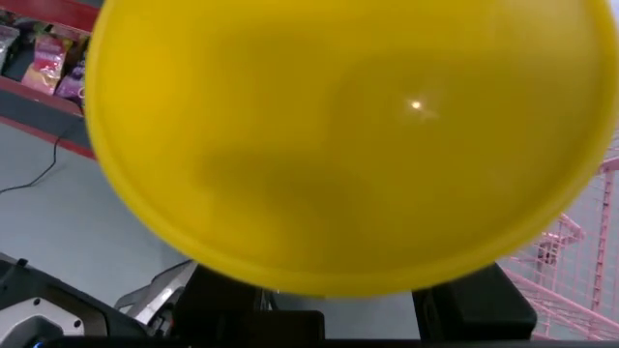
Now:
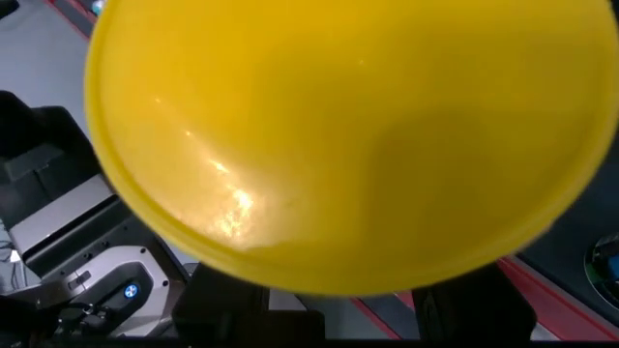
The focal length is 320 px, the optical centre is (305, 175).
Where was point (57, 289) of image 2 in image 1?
out of view
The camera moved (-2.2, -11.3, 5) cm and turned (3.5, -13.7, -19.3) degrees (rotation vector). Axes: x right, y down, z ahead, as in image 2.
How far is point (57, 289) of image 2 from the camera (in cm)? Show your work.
Match in image 1: out of view, so can't triangulate
Estimated depth ~ 39.9 cm
